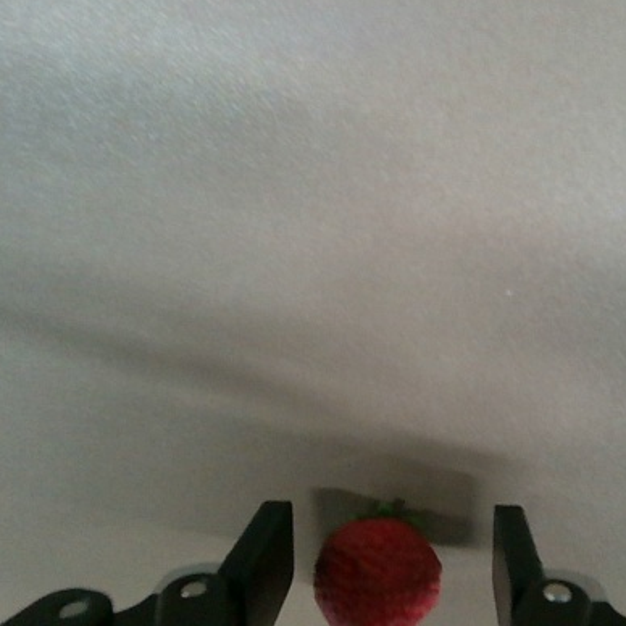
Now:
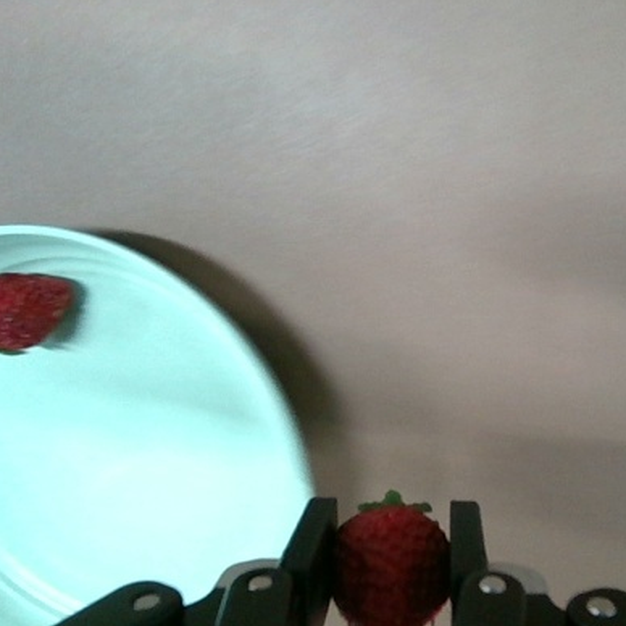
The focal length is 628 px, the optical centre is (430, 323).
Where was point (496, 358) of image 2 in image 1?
out of view
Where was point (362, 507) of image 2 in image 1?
moved
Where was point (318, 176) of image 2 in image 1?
out of view
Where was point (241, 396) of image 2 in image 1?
out of view
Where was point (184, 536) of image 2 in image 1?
out of view
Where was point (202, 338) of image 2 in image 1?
out of view
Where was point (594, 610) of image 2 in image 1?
on the gripper
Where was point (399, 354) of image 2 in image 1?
out of view
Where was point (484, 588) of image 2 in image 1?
on the gripper
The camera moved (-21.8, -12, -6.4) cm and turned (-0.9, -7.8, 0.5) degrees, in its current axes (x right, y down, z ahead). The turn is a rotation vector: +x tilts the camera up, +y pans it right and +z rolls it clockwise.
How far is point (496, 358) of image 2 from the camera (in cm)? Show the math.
Same point in image 1: out of view, so can't triangulate
Depth by eye ~ 22.5 cm
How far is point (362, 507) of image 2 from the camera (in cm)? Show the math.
Same point in image 1: it moved, so can't triangulate
Depth by eye ~ 16.0 cm
